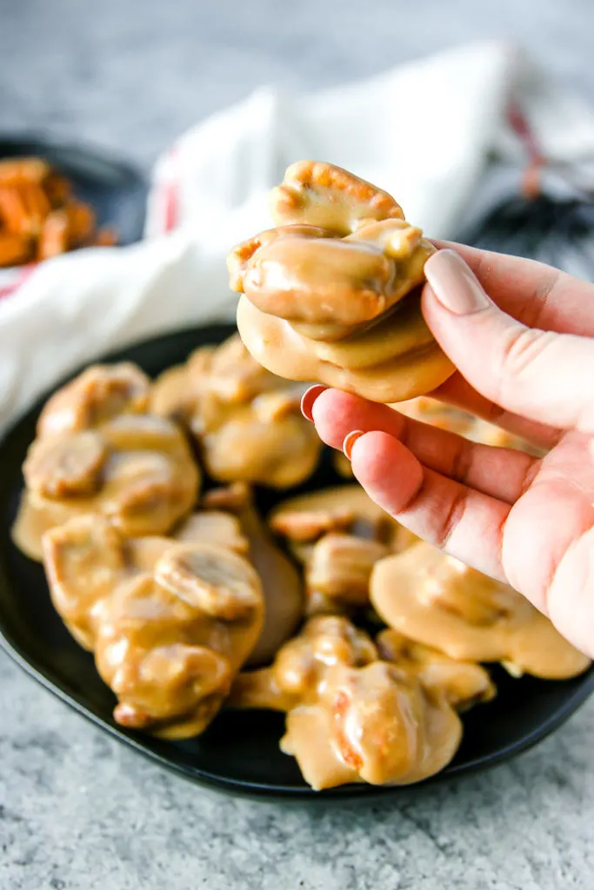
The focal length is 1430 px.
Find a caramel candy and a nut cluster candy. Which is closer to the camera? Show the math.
Caramel candy: at (338, 289), depth ≈ 28.4 cm
Nut cluster candy: at (363, 705), depth ≈ 34.1 cm
Compare the depths: 28.4 < 34.1
Closer to the camera: caramel candy
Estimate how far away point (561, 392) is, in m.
0.305
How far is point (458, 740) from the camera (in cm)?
35.3
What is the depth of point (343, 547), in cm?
39.0
